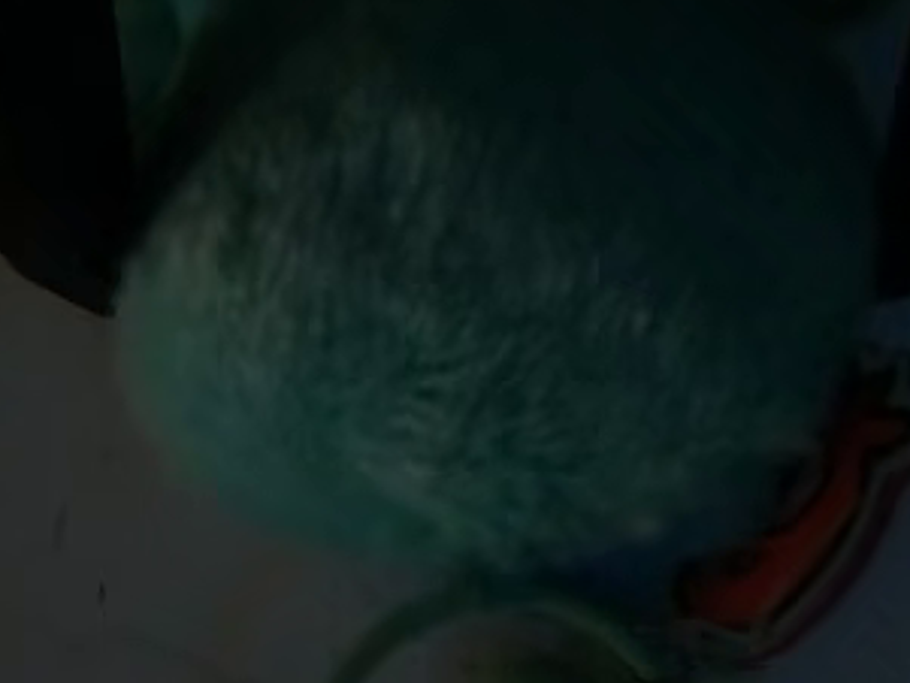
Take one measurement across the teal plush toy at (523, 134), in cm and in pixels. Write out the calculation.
Real span ≈ 5.4 cm
Edges: (140, 134), (869, 134)
Span in pixels = 869 - 140 = 729 px
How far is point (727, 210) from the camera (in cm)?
7.8
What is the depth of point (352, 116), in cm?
7.9
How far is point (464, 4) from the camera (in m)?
0.08
